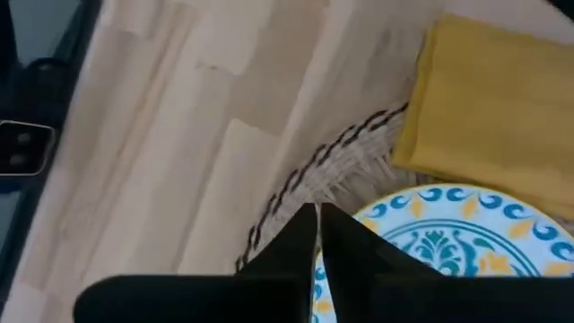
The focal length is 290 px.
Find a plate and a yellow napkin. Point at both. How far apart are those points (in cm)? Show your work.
Plate: pixel (461, 227), depth ≈ 20.6 cm
Yellow napkin: pixel (487, 135), depth ≈ 20.4 cm
Difference across the image ≈ 6.8 cm
Depth difference = 20.6 - 20.4 = 0.2 cm
Distance = √(difference across the image² + depth difference²) = √(6.8² + 0.2²) = 6.8 cm
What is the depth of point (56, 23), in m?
0.25
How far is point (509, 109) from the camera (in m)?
0.20
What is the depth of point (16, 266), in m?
0.26
